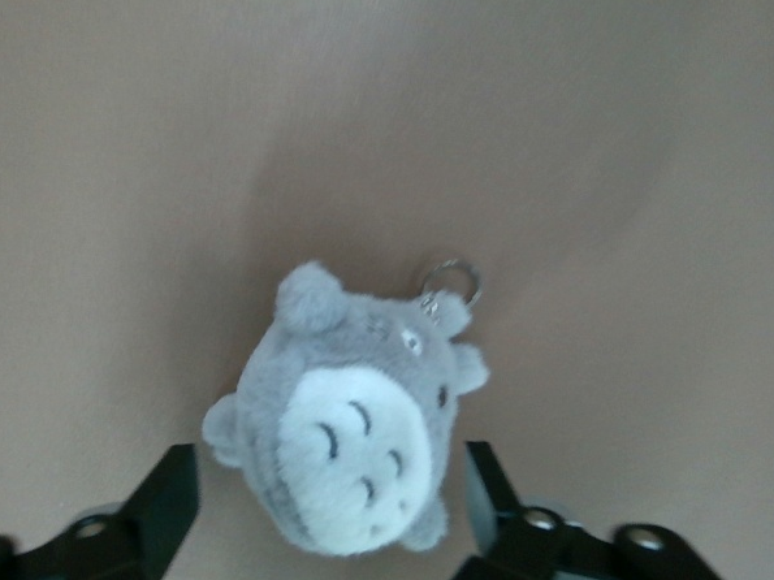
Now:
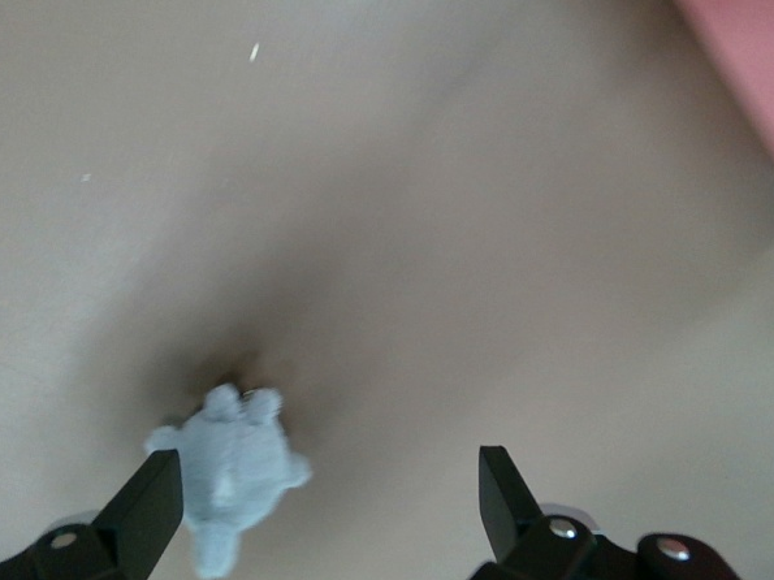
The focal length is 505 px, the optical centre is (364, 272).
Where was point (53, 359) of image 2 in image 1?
[47, 238]
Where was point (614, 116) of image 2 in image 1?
out of view
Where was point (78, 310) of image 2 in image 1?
[60, 123]
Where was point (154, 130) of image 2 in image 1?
out of view
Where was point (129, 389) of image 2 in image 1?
[185, 264]
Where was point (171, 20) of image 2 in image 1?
out of view
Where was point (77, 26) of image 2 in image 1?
out of view
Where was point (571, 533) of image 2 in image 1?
on the gripper
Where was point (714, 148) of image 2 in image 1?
out of view
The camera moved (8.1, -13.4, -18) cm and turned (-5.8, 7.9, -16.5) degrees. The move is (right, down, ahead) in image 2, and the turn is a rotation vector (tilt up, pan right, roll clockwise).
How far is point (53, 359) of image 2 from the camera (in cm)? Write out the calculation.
Same point in image 1: (47, 238)
Lens distortion: small
Without the rotation = (47, 238) rotated by (5.8, -7.9, 16.5) degrees = (-33, 69)
Parallax in y = 69 − 359 = -290 px
Pixels from centre = 69 − 272 = -203 px
Depth = (focal length × move down − pixels from centre × move ahead) ÷ parallax = (505 × (-13.4) − (-203) × (-18)) ÷ (-290) = (-6767 − 3654) ÷ (-290) = -10421 ÷ (-290) = 35.9 cm
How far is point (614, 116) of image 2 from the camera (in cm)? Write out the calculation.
Same point in image 1: out of view, so can't triangulate
Depth by eye ≈ 31.9 cm
